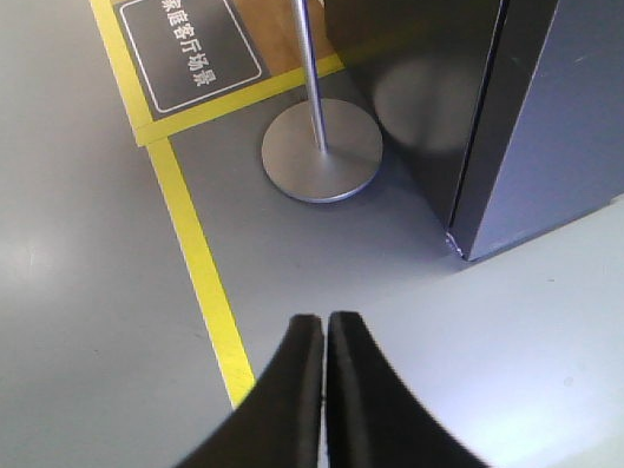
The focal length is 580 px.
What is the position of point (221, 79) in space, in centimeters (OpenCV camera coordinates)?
(-22.2, -37.9, 141.0)

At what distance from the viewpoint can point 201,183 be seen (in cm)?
129.2

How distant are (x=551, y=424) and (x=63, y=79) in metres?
1.345

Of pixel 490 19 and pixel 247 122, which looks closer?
pixel 490 19

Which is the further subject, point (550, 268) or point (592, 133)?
point (550, 268)

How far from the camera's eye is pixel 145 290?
3.933 feet

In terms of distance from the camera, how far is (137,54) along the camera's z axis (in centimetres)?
147.7

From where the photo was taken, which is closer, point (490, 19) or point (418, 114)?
point (490, 19)

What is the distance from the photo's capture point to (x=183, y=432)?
42.35 inches

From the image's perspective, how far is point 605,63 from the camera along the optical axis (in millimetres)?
684

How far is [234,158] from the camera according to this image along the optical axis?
1309mm

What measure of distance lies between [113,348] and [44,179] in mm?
458

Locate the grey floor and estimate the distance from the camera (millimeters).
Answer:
[66,334], 1181 millimeters

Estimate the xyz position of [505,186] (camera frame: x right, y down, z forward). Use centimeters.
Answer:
(29.4, -7.2, 87.2)

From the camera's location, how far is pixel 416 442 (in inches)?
2.83

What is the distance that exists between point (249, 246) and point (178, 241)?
0.503 ft

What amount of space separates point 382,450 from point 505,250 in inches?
45.30

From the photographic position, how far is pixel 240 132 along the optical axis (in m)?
1.337

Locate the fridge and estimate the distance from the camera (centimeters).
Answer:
[414, 76], 96.2 centimeters
